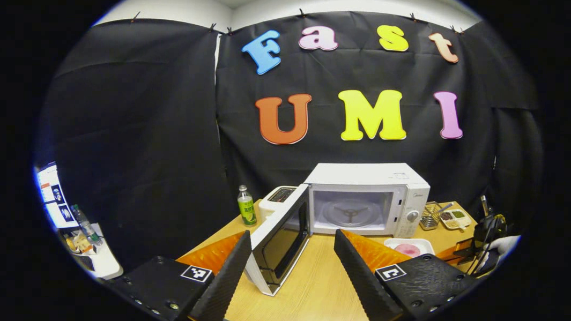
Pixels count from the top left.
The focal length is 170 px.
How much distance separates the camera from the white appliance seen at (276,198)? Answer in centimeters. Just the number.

58.0

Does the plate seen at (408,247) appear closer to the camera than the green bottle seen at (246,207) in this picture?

Yes

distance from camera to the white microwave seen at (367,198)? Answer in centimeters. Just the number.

62.2

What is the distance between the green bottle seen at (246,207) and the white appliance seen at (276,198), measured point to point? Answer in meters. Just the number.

0.125

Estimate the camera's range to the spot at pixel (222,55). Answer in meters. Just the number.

0.848

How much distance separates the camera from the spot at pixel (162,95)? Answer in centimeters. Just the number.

62.8

